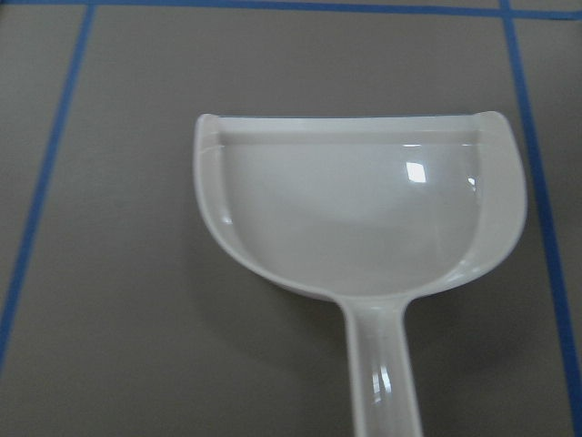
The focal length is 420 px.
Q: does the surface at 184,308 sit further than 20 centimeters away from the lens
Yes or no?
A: yes
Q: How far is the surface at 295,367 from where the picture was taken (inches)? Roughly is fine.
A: 12 inches
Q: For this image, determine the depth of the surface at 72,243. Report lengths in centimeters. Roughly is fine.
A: 33 centimeters
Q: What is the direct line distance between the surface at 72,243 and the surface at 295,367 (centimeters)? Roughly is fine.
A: 20 centimeters
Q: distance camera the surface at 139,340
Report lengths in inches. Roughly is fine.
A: 12 inches
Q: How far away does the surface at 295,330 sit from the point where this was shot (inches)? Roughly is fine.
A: 12 inches
